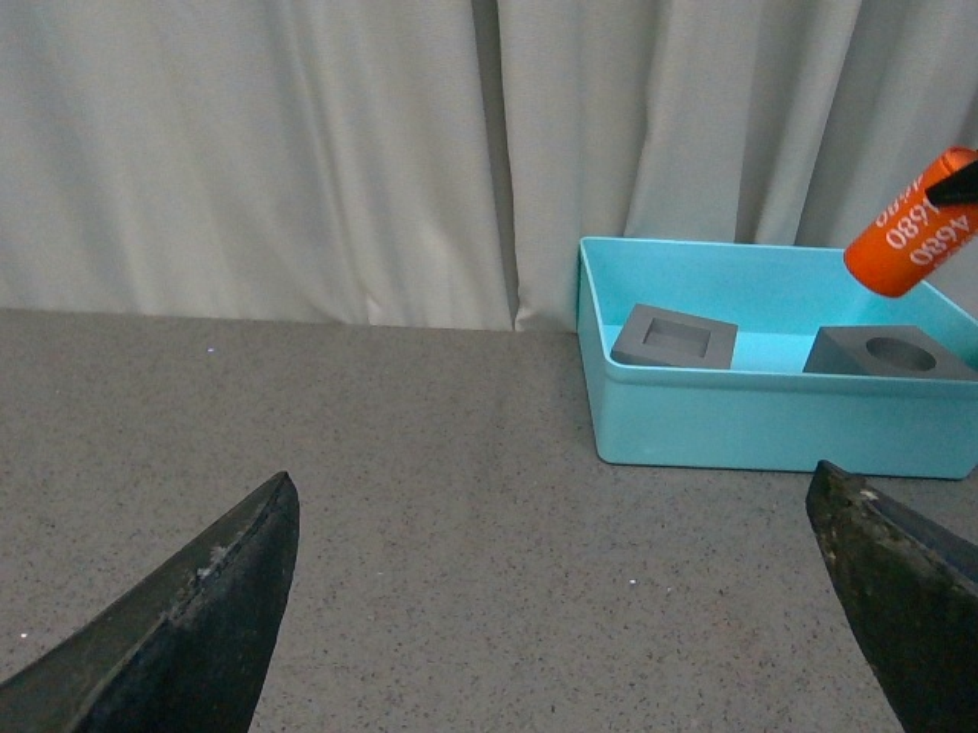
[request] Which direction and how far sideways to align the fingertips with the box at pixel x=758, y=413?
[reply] right 189 millimeters
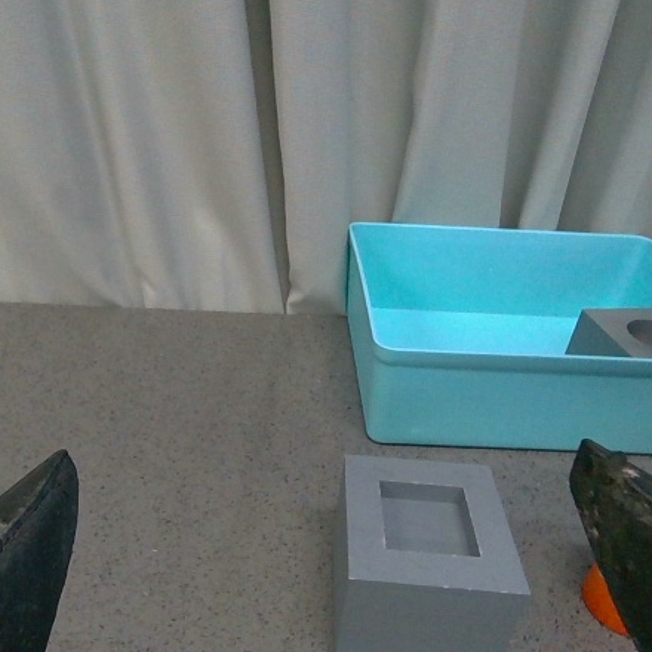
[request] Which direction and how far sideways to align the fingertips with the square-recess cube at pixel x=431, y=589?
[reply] right 75 millimeters
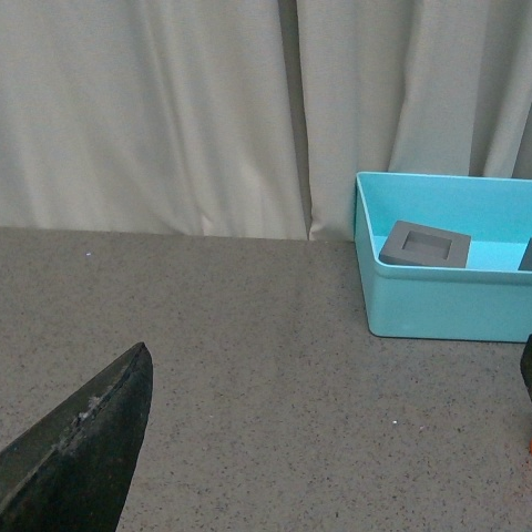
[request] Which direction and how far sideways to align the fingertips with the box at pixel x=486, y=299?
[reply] right 189 millimeters
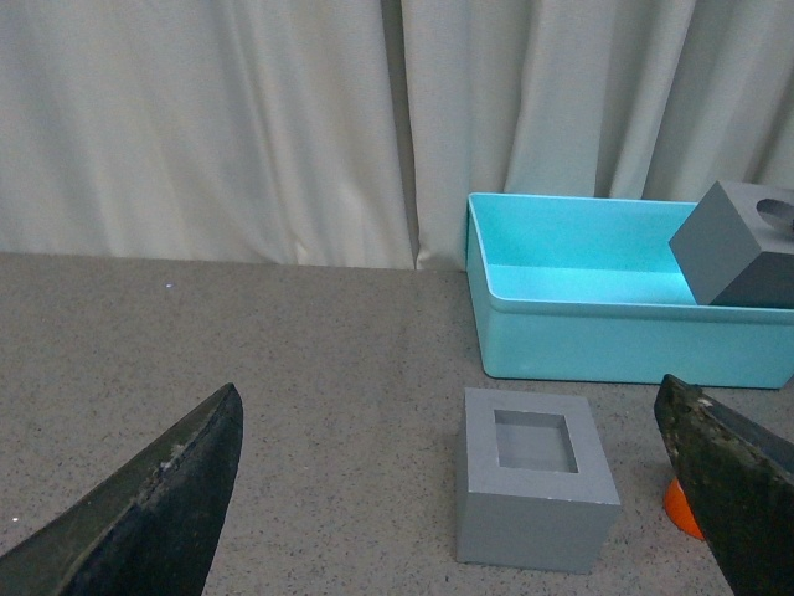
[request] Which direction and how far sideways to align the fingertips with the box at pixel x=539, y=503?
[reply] right 75 millimeters
